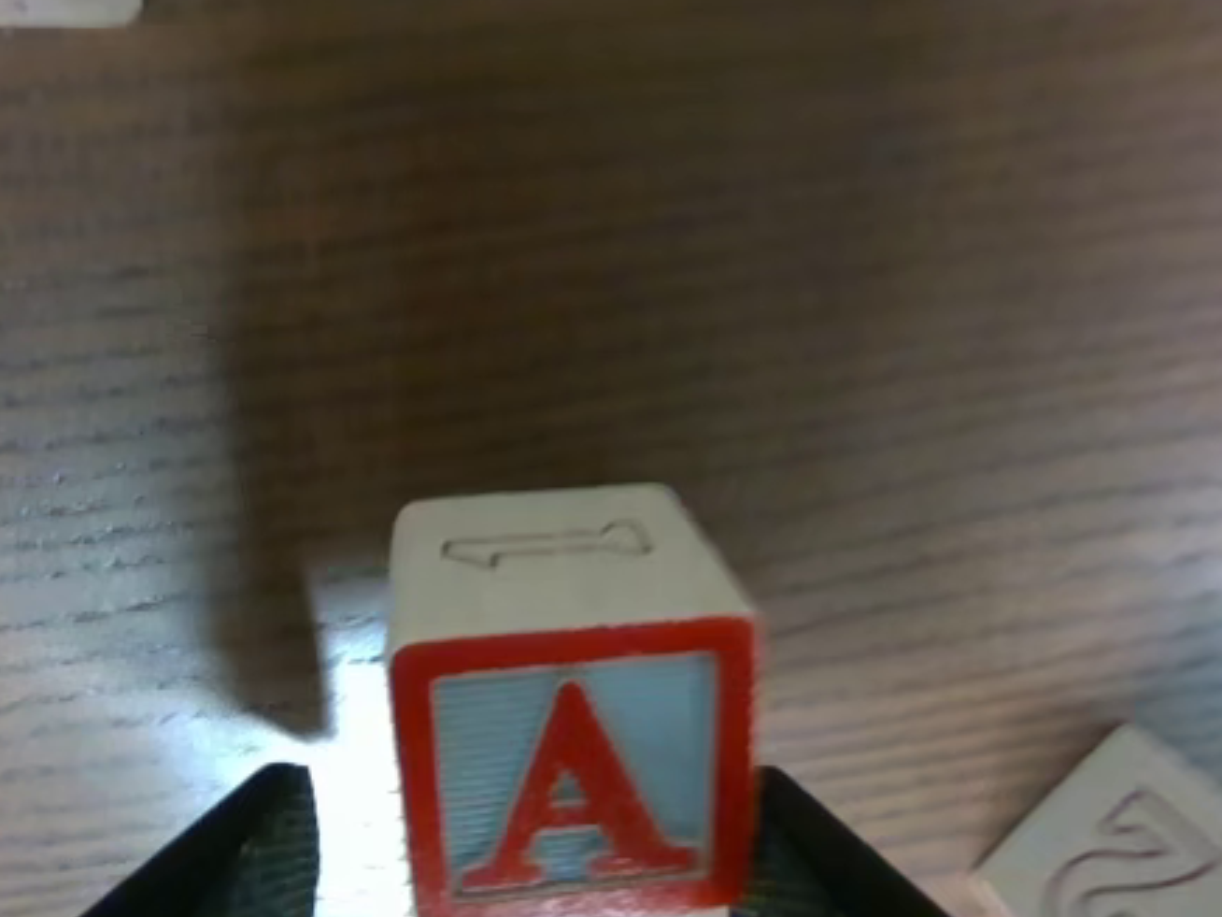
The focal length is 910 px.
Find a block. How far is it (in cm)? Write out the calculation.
Pixel: (573, 623)
Endpoints: (395, 718), (753, 694)
Size in the image = sqrt((753 - 395)**2 + (718 - 694)**2) = 359 px
True size ~ 2.9 cm
Depth = focal length * true size / size in the image = 910 * 2.9 / 359 = 7.4 cm
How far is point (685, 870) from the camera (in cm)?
7.8
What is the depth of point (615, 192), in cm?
8.6
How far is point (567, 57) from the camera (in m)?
0.082
